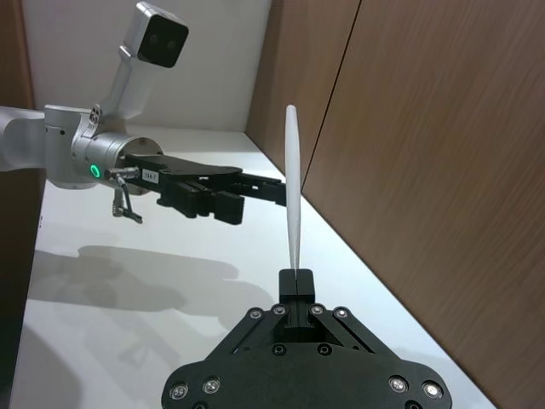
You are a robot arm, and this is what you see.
Q1. In the actual world, point (47, 384) is how far from point (437, 236), in inches? Use a full sentence.
A1. distance from point (47, 384) to point (437, 236) is roughly 20 inches

Q2. In the actual world, point (340, 43) is how far from point (475, 247), in inches? Use a full sentence.
A2. distance from point (340, 43) to point (475, 247) is roughly 17 inches

Q3. In the actual world, point (157, 122) is how far from point (496, 180), in inches? Use a full sentence.
A3. distance from point (157, 122) to point (496, 180) is roughly 32 inches

Q4. Please report the distance between the lens and point (496, 180). (in inches) Use a full sentence.
A4. Along the camera's viewing axis, point (496, 180) is 16 inches out.

